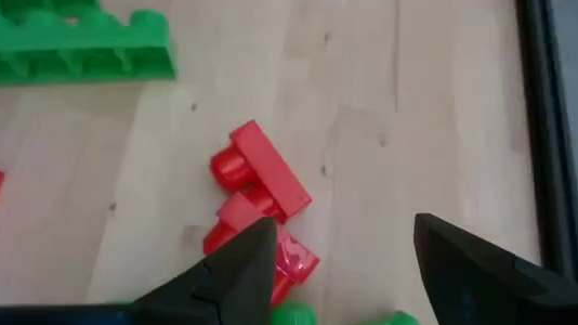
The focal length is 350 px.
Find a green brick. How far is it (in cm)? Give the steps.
Pixel: (41, 50)
Edge pixels: (67, 22), (68, 82)
Span in pixels = √((68 - 67)² + (82 - 22)²) = 60 px
Actual span ≈ 3.9 cm
Depth = focal length · actual span / span in pixels = 350 · 3.9 / 60 = 22.8 cm
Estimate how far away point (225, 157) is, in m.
0.206
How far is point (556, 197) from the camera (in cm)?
24.7
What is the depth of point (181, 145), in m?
0.230
